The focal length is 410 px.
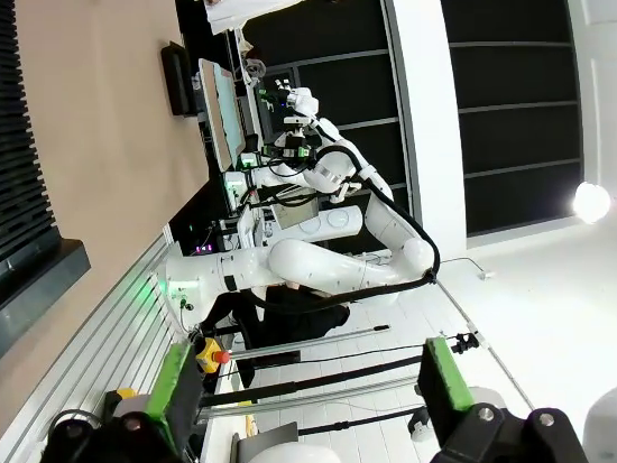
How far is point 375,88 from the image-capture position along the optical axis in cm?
498.7

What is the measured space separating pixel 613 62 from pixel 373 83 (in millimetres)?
3385

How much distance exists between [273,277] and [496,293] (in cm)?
417.9

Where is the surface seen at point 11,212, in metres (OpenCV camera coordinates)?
(-0.242, -0.016, 0.270)

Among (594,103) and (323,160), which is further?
(594,103)

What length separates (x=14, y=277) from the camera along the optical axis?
0.251 m

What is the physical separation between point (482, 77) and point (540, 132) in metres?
1.247

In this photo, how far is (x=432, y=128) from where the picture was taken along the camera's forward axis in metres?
4.894

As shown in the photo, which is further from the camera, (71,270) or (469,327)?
(469,327)

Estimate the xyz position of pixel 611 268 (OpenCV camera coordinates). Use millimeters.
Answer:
(3848, 462, 4135)

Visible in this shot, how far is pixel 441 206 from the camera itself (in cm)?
526.1

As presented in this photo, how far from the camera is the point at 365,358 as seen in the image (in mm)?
3905

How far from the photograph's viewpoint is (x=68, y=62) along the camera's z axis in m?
0.422

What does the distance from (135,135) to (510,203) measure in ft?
19.385

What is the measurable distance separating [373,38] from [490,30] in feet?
5.442

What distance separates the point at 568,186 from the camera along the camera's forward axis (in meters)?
5.478

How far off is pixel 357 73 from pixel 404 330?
3198 mm

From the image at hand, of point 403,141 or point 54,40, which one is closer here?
point 54,40

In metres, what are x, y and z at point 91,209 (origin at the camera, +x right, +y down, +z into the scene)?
(-0.271, -0.028, 0.459)

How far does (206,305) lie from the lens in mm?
1081

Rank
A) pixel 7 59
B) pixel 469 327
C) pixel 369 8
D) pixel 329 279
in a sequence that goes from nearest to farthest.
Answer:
pixel 7 59 < pixel 329 279 < pixel 469 327 < pixel 369 8

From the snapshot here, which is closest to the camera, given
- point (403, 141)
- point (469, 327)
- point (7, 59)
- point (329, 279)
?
point (7, 59)

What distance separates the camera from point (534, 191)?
5479 mm
